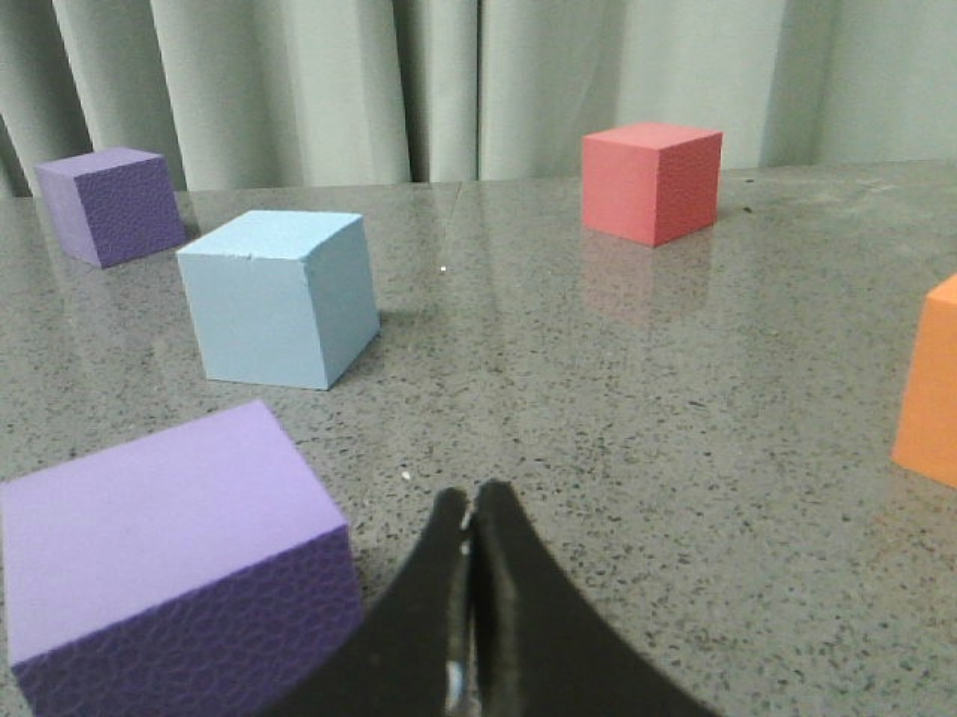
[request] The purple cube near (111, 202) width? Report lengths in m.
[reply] Around 0.078 meters
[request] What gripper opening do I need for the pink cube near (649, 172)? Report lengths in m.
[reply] Around 0.082 meters
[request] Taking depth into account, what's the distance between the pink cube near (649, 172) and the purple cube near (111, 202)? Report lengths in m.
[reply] Around 0.332 meters
